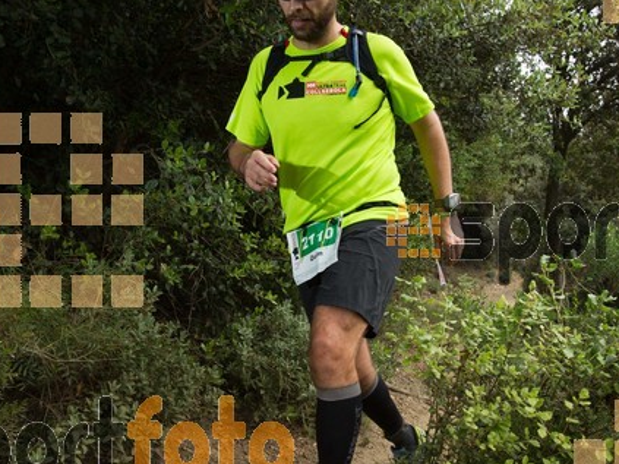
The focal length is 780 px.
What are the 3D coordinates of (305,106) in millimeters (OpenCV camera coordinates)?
(-18, -516, 3219)

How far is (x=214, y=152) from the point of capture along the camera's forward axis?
5533mm

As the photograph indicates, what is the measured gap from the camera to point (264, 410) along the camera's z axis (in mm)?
4739

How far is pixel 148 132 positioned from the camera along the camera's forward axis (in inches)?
210

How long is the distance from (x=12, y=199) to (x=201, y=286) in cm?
131

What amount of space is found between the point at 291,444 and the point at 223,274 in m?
1.20

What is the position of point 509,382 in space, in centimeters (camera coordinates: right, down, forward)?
(85, 64, 328)

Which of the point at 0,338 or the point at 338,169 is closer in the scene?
the point at 338,169

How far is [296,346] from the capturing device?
4.98m

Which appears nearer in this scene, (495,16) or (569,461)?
(569,461)

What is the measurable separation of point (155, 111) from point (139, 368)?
6.26ft

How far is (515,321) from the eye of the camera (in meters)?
3.48

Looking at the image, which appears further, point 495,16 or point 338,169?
point 495,16

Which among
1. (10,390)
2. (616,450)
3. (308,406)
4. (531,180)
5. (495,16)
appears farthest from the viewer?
(531,180)

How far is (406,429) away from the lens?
378 centimetres

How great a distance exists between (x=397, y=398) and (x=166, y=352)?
232 cm

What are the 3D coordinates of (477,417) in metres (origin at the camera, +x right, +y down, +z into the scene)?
(0.68, 0.76, 3.16)

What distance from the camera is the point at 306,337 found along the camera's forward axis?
5.09 metres

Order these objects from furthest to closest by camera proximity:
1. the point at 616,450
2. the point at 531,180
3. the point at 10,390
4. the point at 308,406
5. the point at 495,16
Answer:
the point at 531,180 → the point at 495,16 → the point at 308,406 → the point at 10,390 → the point at 616,450

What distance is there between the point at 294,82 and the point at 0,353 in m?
2.00

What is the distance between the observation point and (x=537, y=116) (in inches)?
350

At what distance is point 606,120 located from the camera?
1595 centimetres

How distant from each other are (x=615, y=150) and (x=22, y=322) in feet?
47.6
